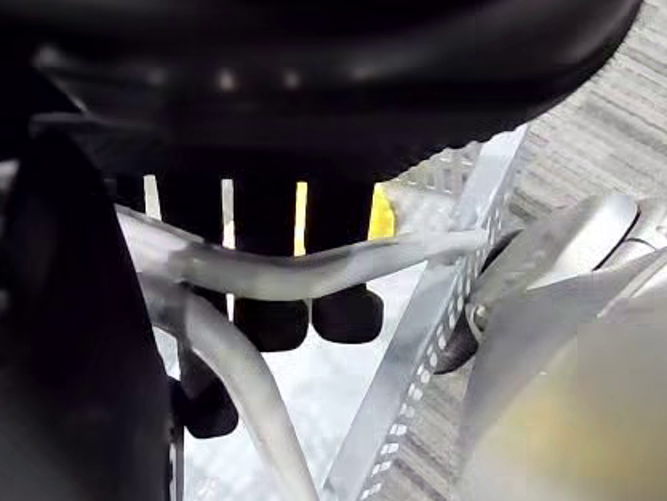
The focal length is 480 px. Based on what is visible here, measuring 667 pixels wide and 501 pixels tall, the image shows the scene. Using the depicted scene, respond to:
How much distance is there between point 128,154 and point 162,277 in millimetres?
29

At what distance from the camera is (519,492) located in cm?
17.1

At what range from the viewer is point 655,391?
148 mm

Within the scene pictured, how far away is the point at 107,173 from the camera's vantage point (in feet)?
0.221

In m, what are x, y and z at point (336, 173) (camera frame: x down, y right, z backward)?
(-0.012, 0.000, -0.075)

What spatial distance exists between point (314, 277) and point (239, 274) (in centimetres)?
1.6

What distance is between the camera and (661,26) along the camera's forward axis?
69.0cm

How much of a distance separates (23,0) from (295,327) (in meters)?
0.093

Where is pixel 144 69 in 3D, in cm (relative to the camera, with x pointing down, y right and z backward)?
(-1.8, -1.8, -4.6)

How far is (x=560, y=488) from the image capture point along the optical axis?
0.157 meters

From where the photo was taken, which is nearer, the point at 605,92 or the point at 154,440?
the point at 154,440

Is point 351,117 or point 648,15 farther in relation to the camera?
point 648,15

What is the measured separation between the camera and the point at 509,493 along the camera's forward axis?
0.574ft

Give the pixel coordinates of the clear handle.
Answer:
(240, 392)

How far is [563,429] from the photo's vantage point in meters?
0.167

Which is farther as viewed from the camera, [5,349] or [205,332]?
[205,332]

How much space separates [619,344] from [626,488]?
0.050m

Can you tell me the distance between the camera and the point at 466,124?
0.065 metres
